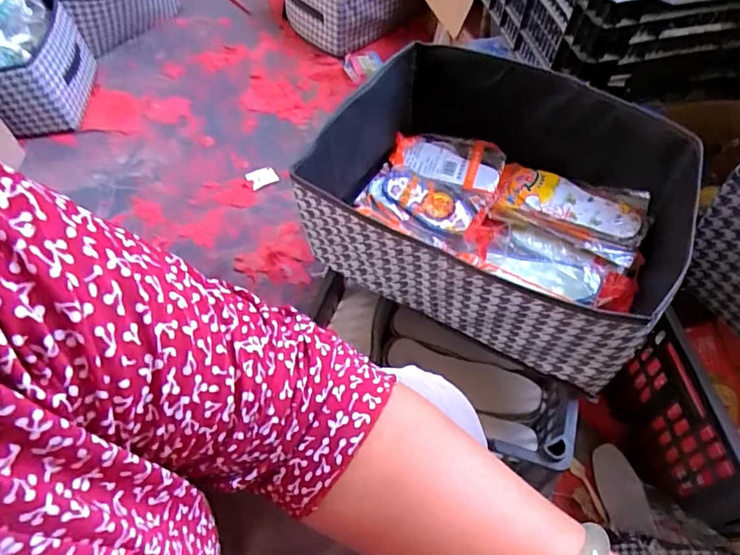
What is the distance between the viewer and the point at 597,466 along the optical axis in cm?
77.2

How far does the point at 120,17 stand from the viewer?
1.572 metres

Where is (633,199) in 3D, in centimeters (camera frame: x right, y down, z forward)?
(36.4, -10.8, 65.8)

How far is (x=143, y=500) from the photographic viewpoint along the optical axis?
238mm

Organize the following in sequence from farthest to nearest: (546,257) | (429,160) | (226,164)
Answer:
(226,164) → (429,160) → (546,257)

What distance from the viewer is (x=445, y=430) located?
29.1 cm

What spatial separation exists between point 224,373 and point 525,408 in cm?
53.4

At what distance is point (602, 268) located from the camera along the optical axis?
629 millimetres

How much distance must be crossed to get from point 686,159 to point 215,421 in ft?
2.033

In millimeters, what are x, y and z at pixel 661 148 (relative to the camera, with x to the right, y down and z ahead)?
(372, -164, 604)

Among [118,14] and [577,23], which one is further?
[118,14]

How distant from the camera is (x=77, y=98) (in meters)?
1.347

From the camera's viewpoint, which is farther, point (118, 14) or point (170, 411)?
point (118, 14)

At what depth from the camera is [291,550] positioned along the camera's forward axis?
353 millimetres

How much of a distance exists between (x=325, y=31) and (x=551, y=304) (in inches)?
55.14

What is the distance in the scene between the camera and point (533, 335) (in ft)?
1.688

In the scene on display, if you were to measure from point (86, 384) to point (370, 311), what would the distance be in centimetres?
54.0

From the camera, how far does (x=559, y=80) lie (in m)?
0.633

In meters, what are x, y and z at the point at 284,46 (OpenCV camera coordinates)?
(-0.257, -0.708, 1.562)

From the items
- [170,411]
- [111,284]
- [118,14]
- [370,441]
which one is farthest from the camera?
[118,14]

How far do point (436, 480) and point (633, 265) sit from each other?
1.589 ft

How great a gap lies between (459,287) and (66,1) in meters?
1.491

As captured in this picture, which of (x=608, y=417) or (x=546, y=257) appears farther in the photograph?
(x=608, y=417)
